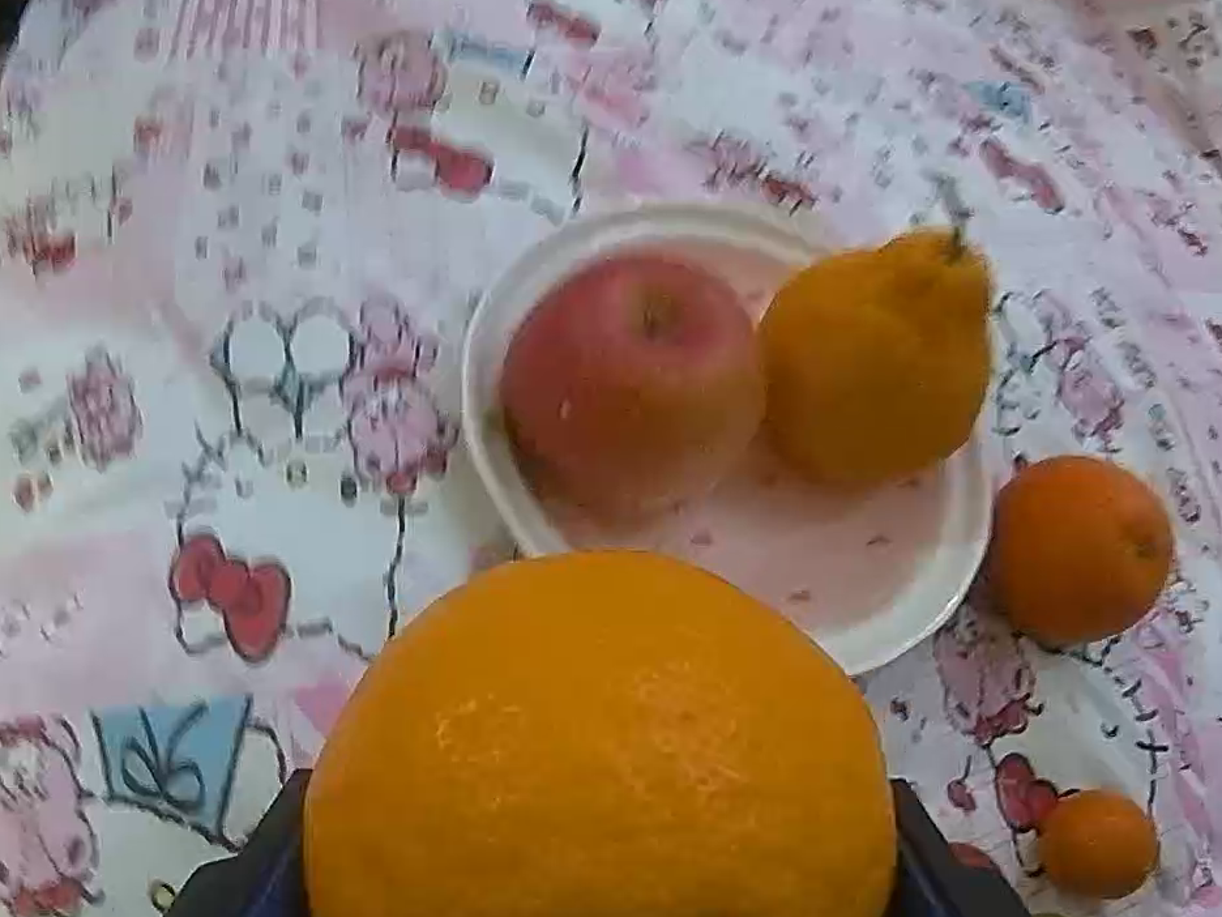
In real life, the one that is shorter in length out of the red apple and the small mandarin is the small mandarin.
The vertical direction in the picture that takes the small mandarin to the medium orange at (1080, 549) is up.
Moving the medium orange at (1080, 549) over to the red apple requires a horizontal shift in the frame to the left.
The answer for where the small mandarin is vertically in the image relative to the white plate at (908, 575) is down.
